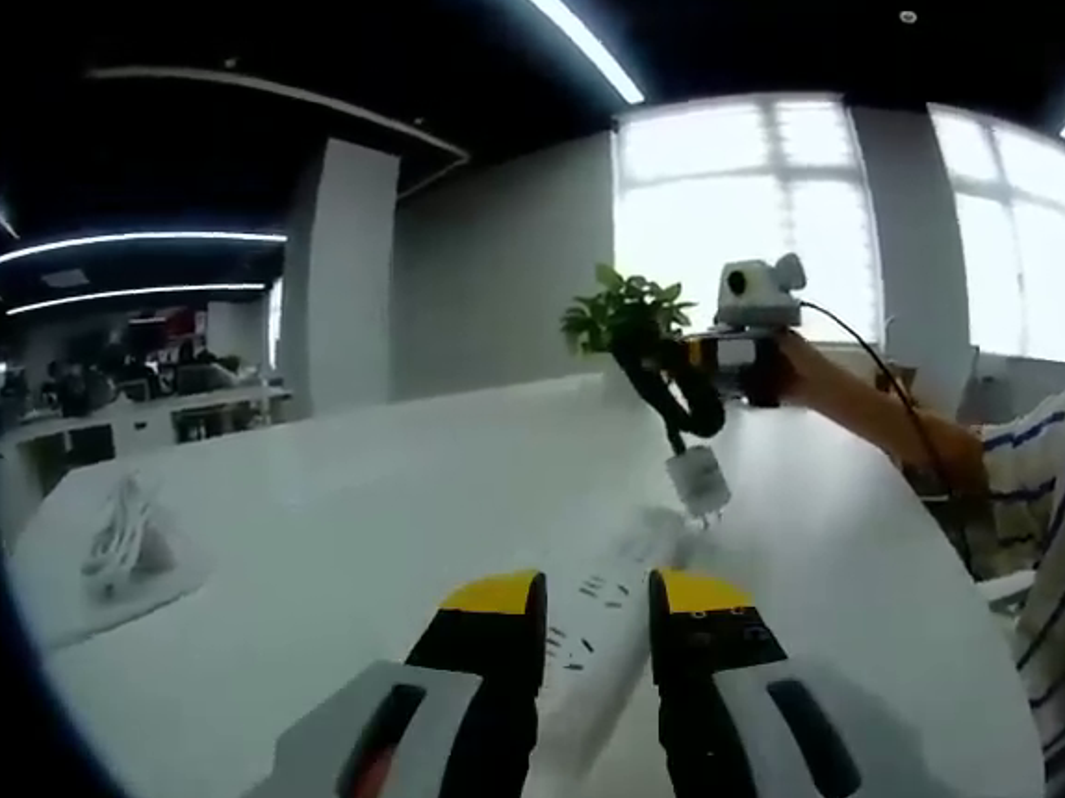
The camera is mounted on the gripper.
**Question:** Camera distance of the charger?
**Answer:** About 0.28 m

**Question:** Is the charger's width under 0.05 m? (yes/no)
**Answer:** Yes

